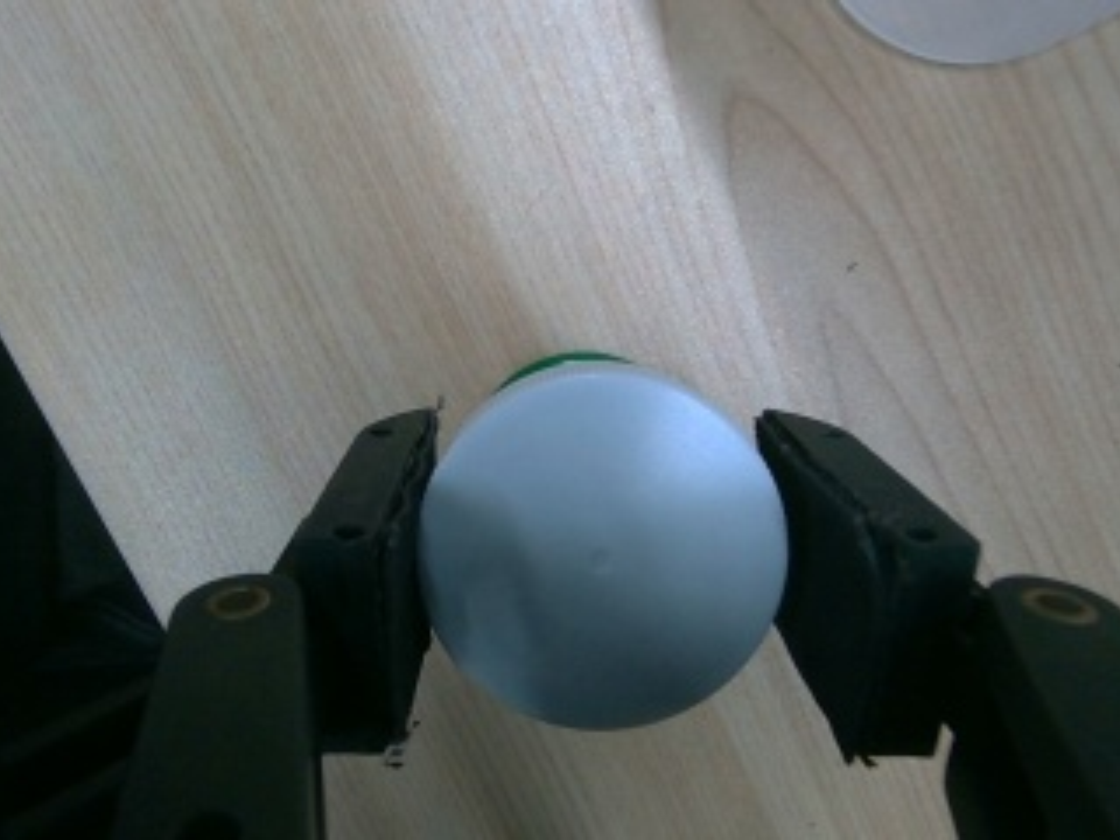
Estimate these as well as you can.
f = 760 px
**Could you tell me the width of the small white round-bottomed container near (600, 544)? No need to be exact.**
4 cm

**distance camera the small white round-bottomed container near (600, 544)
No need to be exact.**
8 cm

